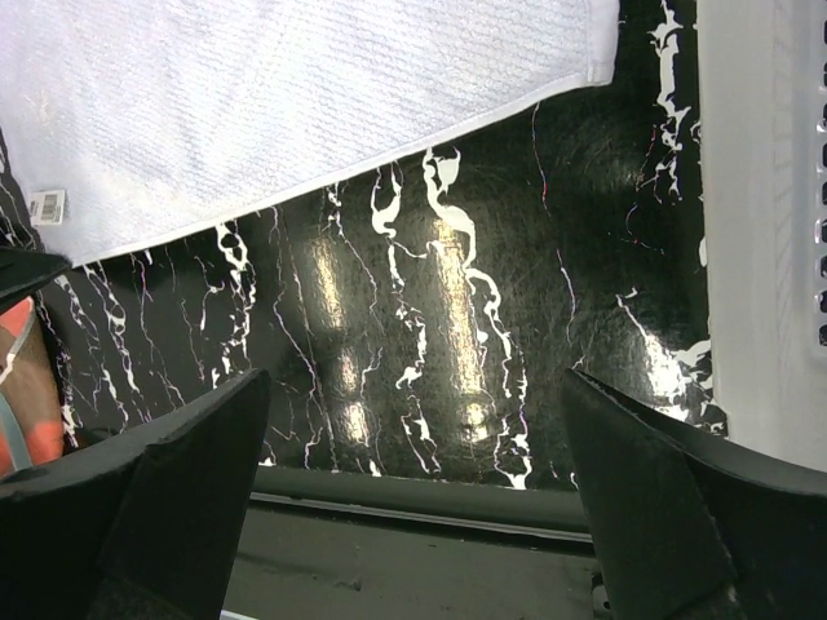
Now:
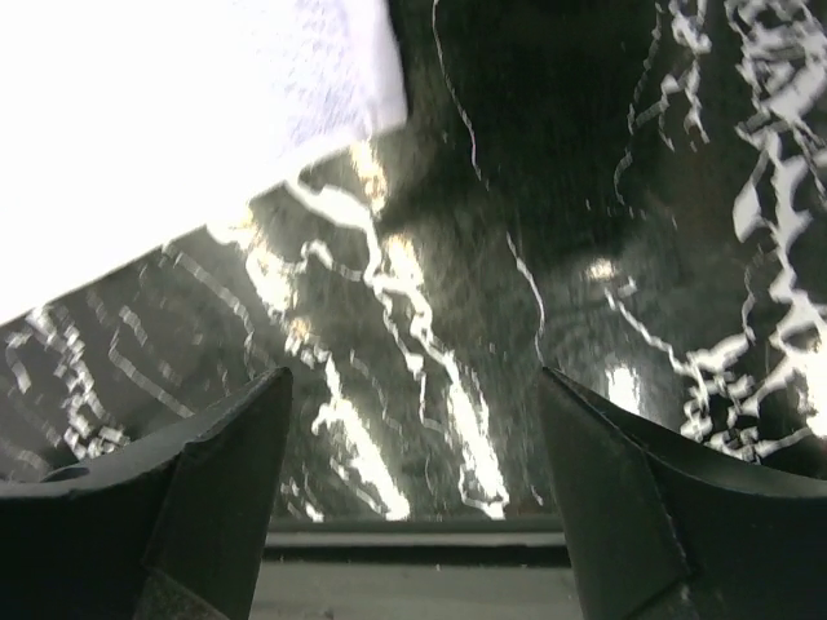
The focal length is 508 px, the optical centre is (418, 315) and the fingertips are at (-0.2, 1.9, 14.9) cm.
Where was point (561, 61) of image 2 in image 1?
[600, 148]
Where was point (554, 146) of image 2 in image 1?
[592, 196]
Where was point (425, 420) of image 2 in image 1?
[480, 387]
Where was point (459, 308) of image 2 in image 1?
[519, 297]
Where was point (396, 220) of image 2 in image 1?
[490, 231]
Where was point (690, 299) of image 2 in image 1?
[672, 308]
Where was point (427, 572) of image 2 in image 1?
[451, 543]
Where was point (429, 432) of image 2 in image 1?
[481, 398]
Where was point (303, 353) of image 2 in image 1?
[407, 318]
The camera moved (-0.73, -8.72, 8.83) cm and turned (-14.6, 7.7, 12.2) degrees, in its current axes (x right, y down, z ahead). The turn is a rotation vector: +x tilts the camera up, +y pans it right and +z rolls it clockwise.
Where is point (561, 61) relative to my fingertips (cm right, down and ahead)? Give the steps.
Match in image 1: (600, 148)
Lens distortion: small
With the camera's turn undone = (600, 148) rotated by (14.6, -7.7, -12.2) degrees = (488, -35)
Parallax in y = -35 - 61 = -96 px
Pixels from centre = -35 - 315 = -350 px
Depth = (focal length * move down - pixels from centre * move ahead) / parallax = (508 * (-8.72) - (-350) * 8.83) / (-96) = (-4429.76 - (-3090.5)) / (-96) = -1339.26 / (-96) = 14.0 cm
Right of the camera = (x - centre x) * depth / focal length = (561 - 418) * 14.0 / 508 = 3.9 cm
Down from the camera = (y - centre y) * depth / focal length = (61 - 315) * 14.0 / 508 = -7.0 cm
Offset = (right, down, depth) - fingertips = (3.9, -7.0, 14.0) - (-0.2, 1.9, 14.9) = (4.1, -8.9, -0.9) cm
Is that point where the fingertips would close? no
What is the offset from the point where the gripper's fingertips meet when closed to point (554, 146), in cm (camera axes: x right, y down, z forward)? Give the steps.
Match in image 1: (592, 196)
Lens distortion: small
With the camera's turn undone = (592, 196) rotated by (14.6, -7.7, -12.2) degrees = (488, 24)
Parallax in y = 24 - 146 = -122 px
Pixels from centre = 24 - 315 = -291 px
Depth = (focal length * move down - pixels from centre * move ahead) / parallax = (508 * (-8.72) - (-291) * 8.83) / (-122) = (-4429.76 - (-2569.53)) / (-122) = -1860.23 / (-122) = 15.2 cm
Right of the camera = (x - centre x) * depth / focal length = (554 - 418) * 15.2 / 508 = 4.1 cm
Down from the camera = (y - centre y) * depth / focal length = (146 - 315) * 15.2 / 508 = -5.1 cm
Offset = (right, down, depth) - fingertips = (4.1, -5.1, 15.2) - (-0.2, 1.9, 14.9) = (4.3, -7.0, 0.3) cm
Is that point where the fingertips would close? no
